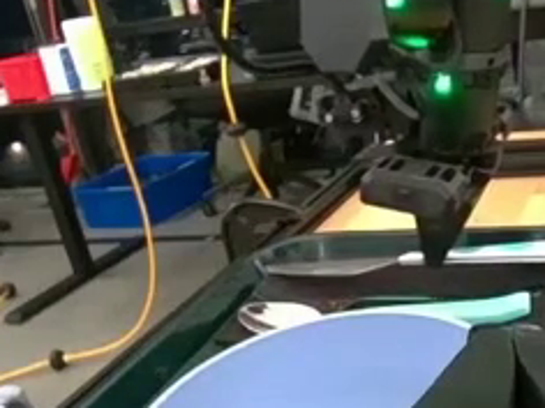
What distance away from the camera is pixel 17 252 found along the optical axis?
12.132 ft

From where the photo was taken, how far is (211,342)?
0.535 meters

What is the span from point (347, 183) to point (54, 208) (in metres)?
2.516

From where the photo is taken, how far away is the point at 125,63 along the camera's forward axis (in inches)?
109.53

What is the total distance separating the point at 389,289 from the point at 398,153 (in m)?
0.129

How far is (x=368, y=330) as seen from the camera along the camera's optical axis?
1.096 ft

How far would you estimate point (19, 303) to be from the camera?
3.102 m

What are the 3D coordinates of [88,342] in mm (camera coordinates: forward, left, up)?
(2641, 585, -461)

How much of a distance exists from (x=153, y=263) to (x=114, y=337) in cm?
49.3

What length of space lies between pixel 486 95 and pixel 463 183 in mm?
54

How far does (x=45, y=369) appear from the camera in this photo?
2506 mm

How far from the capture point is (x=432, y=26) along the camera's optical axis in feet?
1.343

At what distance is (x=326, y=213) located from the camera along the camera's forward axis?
75.9 centimetres

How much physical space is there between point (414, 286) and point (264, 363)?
22.6cm

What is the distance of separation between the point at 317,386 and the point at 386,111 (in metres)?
0.184

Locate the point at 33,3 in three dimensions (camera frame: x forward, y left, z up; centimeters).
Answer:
(384.2, 107.4, 93.2)

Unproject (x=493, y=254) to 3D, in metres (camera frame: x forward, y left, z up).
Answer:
(0.544, -0.166, -0.038)

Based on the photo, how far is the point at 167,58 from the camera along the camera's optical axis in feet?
9.082

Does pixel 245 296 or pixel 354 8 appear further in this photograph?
pixel 245 296
